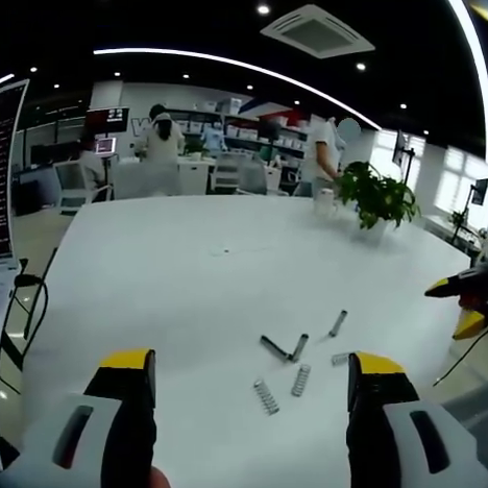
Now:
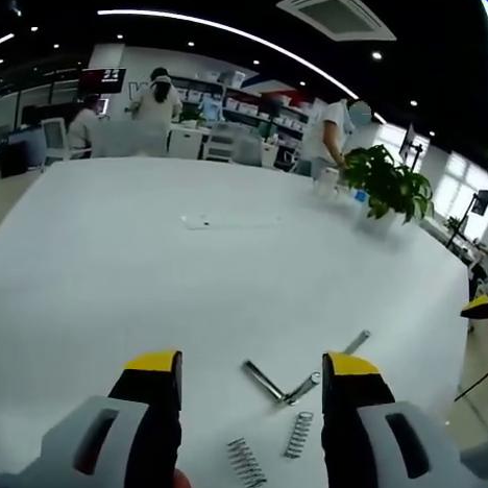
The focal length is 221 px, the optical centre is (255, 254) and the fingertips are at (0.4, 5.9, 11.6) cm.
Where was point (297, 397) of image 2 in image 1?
[298, 356]
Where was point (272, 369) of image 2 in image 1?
[281, 338]
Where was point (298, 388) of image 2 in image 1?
[297, 348]
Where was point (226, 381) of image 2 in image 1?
[250, 349]
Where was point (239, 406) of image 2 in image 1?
[258, 364]
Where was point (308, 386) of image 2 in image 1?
[302, 345]
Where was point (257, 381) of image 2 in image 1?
[270, 348]
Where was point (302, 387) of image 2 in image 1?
[299, 347]
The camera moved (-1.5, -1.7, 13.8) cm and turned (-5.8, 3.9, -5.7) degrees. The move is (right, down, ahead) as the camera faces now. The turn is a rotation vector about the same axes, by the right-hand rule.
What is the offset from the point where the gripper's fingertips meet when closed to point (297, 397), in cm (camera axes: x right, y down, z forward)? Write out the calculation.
Same point in image 1: (298, 356)
Lens distortion: too large to triangulate
Estimated depth ≈ 18.5 cm
Right of the camera ≈ 4.2 cm
Down from the camera ≈ 14.4 cm
From the fingertips = (right, down, depth) - fingertips = (4.2, 14.4, 18.5) - (0.4, 5.9, 11.6) = (3.8, 8.5, 6.9) cm
Between the fingers? no
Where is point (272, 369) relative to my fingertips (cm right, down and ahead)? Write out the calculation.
Same point in image 1: (281, 338)
Lens distortion: large, but it has little effect on this depth
Corrected for the turn = (281, 338) rotated by (5.8, -3.9, 5.7) degrees = (258, 314)
Disparity in y = 314 - 369 = -55 px
Pixels from centre = 314 - 254 = 60 px
Depth = (focal length * move down - pixels from centre * move ahead) / disparity = (221 * (-1.7) - 60 * 13.8) / (-55) = (-375.7 - 828) / (-55) = -1203.7 / (-55) = 21.9 cm
Right of the camera ≈ 1.8 cm
Down from the camera ≈ 12.8 cm
From the fingertips = (right, down, depth) - fingertips = (1.8, 12.8, 21.9) - (0.4, 5.9, 11.6) = (1.4, 6.9, 10.3) cm
Between the fingers? no
